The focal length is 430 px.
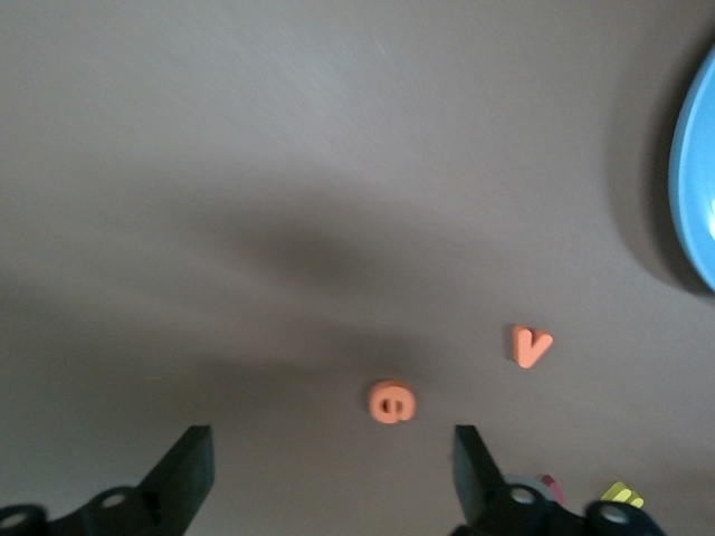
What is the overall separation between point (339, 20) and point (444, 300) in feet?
0.51

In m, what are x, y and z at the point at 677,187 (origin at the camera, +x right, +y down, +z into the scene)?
(0.168, -0.046, 0.228)

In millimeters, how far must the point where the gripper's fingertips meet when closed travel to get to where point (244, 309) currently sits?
100

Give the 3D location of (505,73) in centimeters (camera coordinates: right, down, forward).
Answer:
(7.4, -10.2, 21.9)

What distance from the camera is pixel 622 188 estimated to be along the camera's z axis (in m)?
0.24

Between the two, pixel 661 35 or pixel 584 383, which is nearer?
pixel 661 35

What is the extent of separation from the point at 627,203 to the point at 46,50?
30.6cm

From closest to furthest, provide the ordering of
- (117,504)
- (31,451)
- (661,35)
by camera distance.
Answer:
(117,504) → (661,35) → (31,451)

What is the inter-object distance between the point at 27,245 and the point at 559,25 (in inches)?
11.39

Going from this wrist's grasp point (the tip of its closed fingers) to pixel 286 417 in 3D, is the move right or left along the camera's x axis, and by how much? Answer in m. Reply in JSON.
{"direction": "left", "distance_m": 0.034}

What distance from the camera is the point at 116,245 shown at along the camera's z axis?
0.722ft

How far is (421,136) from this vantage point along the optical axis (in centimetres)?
22.3

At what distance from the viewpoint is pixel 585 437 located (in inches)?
11.35

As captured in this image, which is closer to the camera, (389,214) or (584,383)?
(389,214)

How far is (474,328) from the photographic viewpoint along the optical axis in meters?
0.26

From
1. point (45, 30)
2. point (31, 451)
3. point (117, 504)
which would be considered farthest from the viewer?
point (31, 451)

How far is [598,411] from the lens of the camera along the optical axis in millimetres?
284

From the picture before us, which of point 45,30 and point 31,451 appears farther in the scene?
point 31,451

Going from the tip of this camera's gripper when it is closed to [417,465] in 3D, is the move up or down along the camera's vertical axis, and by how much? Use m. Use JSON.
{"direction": "down", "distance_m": 0.062}

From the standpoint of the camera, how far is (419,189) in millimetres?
230

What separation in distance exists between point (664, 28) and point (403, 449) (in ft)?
0.91

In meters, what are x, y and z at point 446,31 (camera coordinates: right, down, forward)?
(0.042, -0.118, 0.211)

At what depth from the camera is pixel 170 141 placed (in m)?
0.21

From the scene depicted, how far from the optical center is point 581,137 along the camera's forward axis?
233 millimetres

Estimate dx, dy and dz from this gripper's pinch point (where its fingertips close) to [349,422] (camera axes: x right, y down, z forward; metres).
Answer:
(0.003, 0.029, 0.099)

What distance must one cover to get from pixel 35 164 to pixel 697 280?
374 mm

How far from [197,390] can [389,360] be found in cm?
11.2
